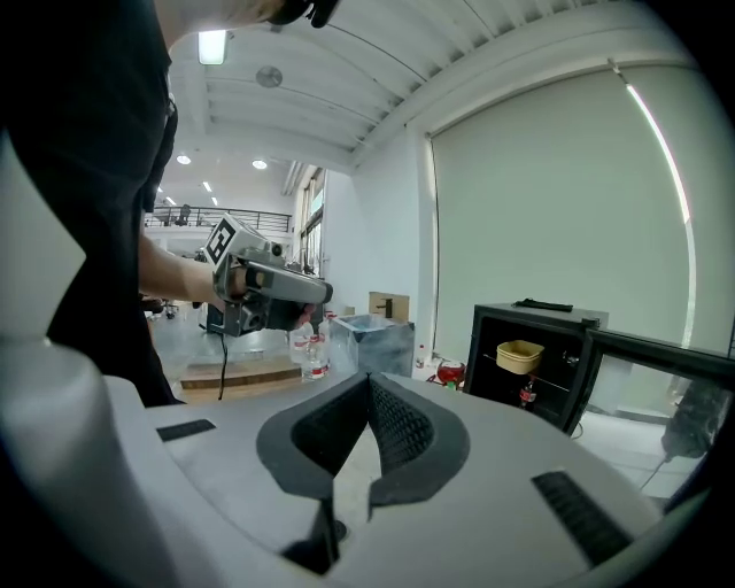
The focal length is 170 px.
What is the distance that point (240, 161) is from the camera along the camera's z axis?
4.29 metres

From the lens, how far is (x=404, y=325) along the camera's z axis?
49.95 inches

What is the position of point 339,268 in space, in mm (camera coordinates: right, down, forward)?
(-436, -327, 2525)

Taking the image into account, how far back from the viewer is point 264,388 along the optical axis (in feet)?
4.43

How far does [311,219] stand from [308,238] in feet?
2.12

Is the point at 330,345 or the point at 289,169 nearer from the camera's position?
the point at 330,345

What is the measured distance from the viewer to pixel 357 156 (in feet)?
6.22

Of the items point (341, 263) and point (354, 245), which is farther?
point (341, 263)

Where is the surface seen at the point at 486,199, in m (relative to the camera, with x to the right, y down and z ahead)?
(0.852, -0.662, 1.039)

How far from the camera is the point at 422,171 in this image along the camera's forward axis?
1.31 meters

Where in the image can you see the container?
[519,356]

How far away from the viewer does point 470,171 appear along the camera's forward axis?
3.620 feet

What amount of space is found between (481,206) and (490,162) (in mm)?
354

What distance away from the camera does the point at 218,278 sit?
16.4cm

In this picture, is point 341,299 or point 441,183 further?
point 341,299

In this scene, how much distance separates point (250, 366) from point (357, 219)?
81.14 inches

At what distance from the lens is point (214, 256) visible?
0.545ft

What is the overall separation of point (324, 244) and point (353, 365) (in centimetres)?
246.8

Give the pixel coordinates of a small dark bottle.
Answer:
(530, 393)
